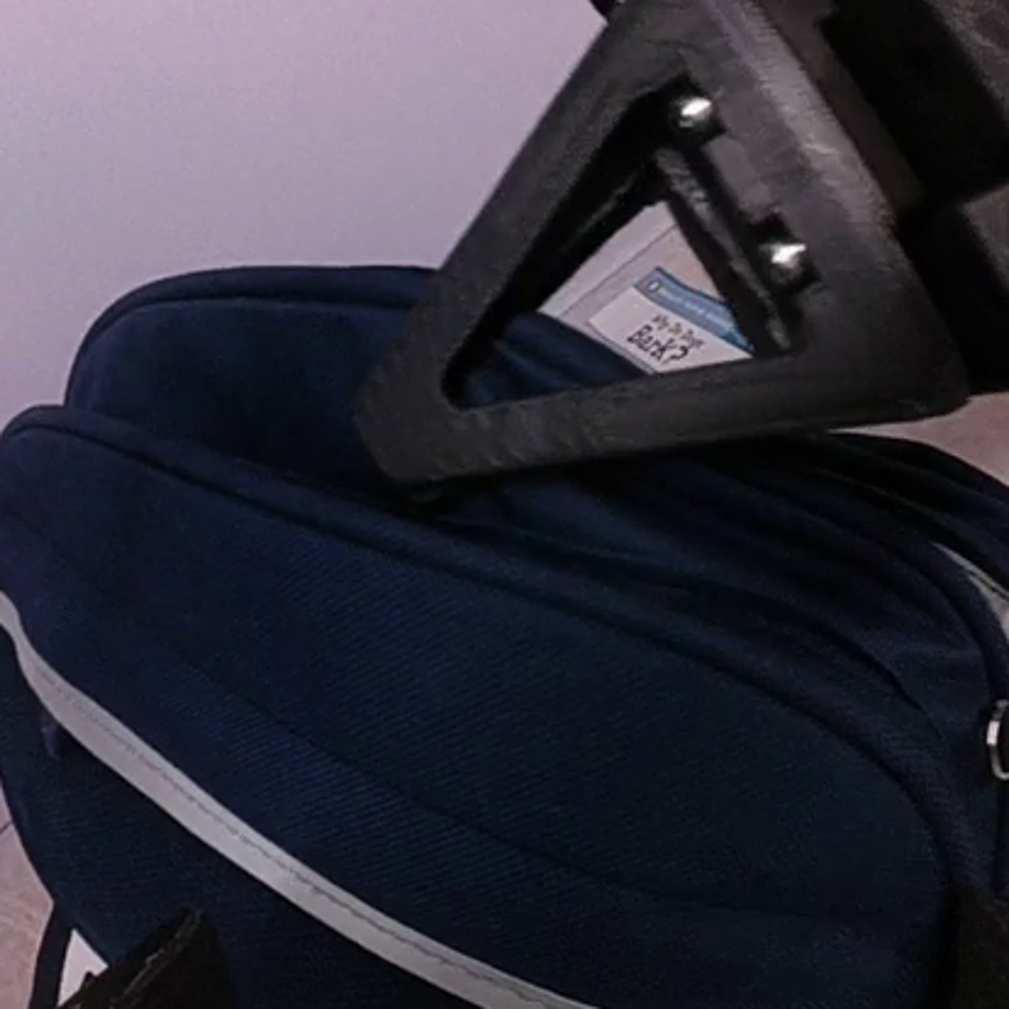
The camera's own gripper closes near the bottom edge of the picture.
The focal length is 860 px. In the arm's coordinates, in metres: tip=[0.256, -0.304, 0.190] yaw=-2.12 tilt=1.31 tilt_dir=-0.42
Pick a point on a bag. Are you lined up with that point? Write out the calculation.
Bag: pixel (578, 790)
Spot straight below the gripper: (636, 986)
Gap right in the image ~ -0.001 m
Gap up in the image ~ 0.022 m
Image right, in the arm's axes = (cos(yaw), sin(yaw)) = (cos(-2.12), sin(-2.12)) = (-0.522, -0.853)
Image up, in the arm's axes = (-sin(yaw), cos(yaw)) = (0.853, -0.522)
Move = gap right * image right + gap up * image up = -0.001 * (-0.522, -0.853) + 0.022 * (0.853, -0.522) = (0.019, -0.011) m
Target = tip + move = (0.256, -0.304) + (0.019, -0.011) = (0.275, -0.315) m
Distance to move = sqrt(0.019**2 + (-0.011)**2) = 0.022 m
Lined up (within 0.02 m)? 0.022 >= 0.02, so no
